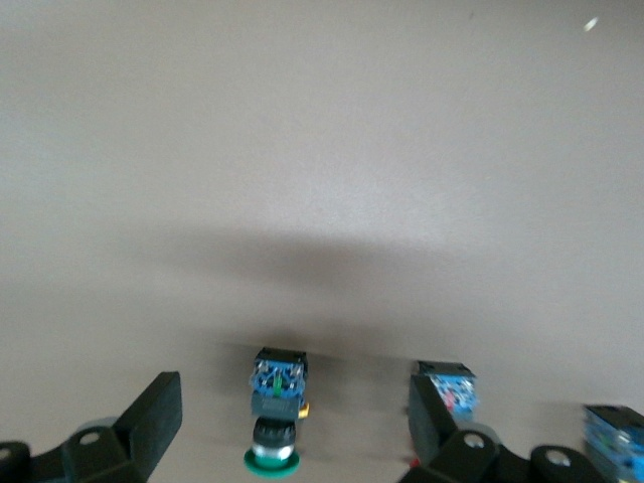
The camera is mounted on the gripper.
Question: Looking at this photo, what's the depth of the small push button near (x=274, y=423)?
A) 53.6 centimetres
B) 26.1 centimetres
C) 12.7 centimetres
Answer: B

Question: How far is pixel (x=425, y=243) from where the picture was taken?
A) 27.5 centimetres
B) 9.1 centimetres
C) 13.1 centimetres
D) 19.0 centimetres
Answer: A

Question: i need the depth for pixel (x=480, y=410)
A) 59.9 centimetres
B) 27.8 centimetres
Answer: B

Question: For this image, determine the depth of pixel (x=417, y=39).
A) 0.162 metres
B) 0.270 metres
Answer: B

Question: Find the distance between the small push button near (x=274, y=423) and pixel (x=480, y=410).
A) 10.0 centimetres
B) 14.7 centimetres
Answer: B

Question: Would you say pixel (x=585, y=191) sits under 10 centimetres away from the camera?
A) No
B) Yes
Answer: A

